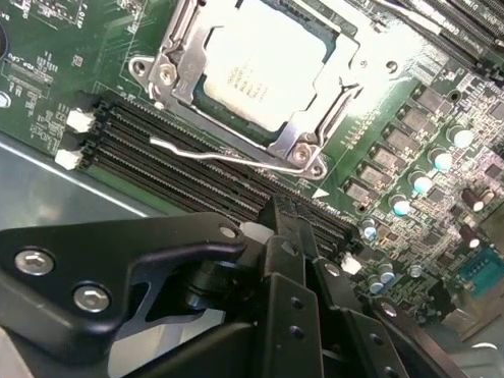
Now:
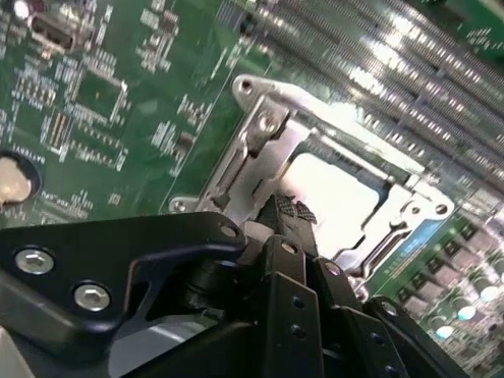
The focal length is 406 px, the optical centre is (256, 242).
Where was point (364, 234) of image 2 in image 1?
[315, 93]
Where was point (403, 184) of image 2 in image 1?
[351, 37]
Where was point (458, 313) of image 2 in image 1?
[415, 185]
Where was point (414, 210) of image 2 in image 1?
[363, 64]
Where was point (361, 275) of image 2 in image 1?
[317, 143]
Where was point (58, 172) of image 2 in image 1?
[23, 30]
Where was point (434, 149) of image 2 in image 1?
out of view
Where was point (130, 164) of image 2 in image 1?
[90, 20]
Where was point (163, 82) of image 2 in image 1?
out of view
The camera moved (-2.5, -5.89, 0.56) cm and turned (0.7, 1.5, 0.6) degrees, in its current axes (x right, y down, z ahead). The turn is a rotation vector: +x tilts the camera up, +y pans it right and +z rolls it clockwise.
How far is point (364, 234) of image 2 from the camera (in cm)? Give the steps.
Match in image 1: (315, 93)
Lens distortion: small
Corrected for the turn = (315, 93) rotated by (-0.7, -1.5, -0.6) degrees = (302, 99)
Shift in y = 99 − 234 = -135 px
Pixels from centre = 99 − 242 = -143 px
Depth = (focal length × move down − pixels from centre × move ahead) / shift = (406 × (-5.89) − (-143) × 0.56) / (-135) = (-2391.34 − (-80.08)) / (-135) = -2311.26 / (-135) = 17.1 cm
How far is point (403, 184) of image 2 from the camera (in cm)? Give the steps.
Match in image 1: (351, 37)
Lens distortion: small
Corrected for the turn = (351, 37) rotated by (-0.7, -1.5, -0.6) degrees = (337, 43)
Shift in y = 43 − 184 = -141 px
Pixels from centre = 43 − 242 = -199 px
Depth = (focal length × move down − pixels from centre × move ahead) / shift = (406 × (-5.89) − (-199) × 0.56) / (-141) = (-2391.34 − (-111.44)) / (-141) = -2279.9 / (-141) = 16.2 cm
